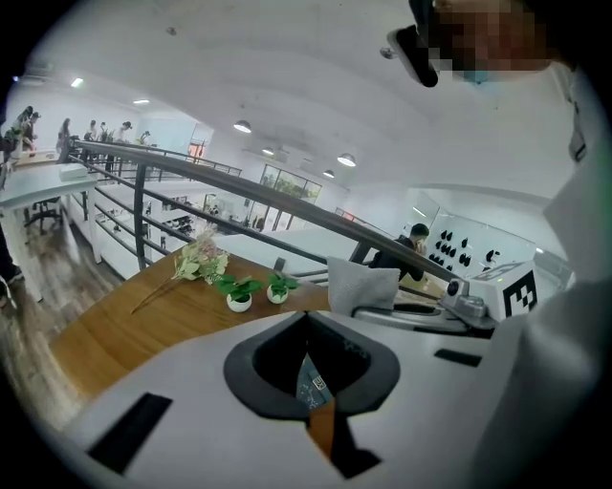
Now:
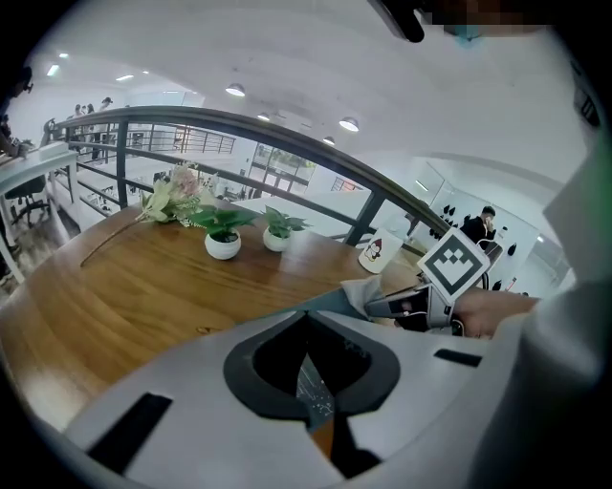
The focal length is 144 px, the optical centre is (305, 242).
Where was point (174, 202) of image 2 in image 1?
[200, 265]
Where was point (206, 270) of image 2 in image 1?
[227, 319]
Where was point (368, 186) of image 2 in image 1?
[355, 238]
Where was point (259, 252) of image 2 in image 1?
[264, 304]
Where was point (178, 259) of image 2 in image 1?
[208, 311]
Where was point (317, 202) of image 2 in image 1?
[313, 252]
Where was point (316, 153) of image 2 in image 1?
[310, 214]
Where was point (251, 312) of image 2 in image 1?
hidden
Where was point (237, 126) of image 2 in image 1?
[244, 190]
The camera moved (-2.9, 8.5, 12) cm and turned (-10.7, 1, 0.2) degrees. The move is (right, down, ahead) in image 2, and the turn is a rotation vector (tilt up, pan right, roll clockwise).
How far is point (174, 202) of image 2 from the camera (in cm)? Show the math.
Same point in image 1: (200, 265)
Lens distortion: too large to triangulate
Depth by eye ~ 24.3 cm
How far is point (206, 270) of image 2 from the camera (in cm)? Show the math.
Same point in image 1: (227, 319)
Lens distortion: too large to triangulate
Depth by eye ~ 20.6 cm
